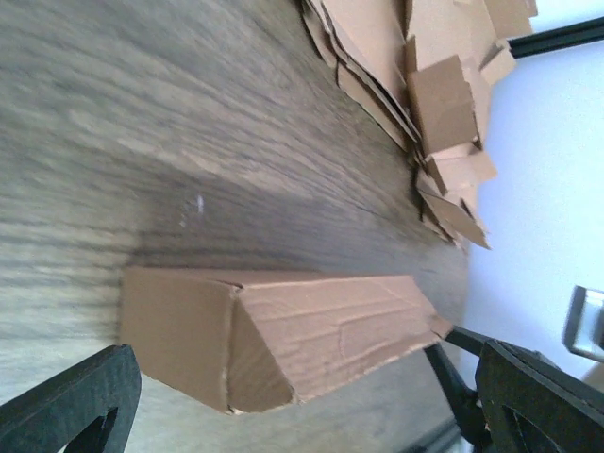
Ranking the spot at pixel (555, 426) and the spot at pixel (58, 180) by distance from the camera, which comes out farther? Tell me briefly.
The spot at pixel (58, 180) is deeper.

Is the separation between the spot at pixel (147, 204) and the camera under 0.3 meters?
yes

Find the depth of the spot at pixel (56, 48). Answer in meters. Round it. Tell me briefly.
It's about 0.17 meters away.

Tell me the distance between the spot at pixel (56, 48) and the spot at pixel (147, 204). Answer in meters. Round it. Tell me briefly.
It's about 0.08 meters.

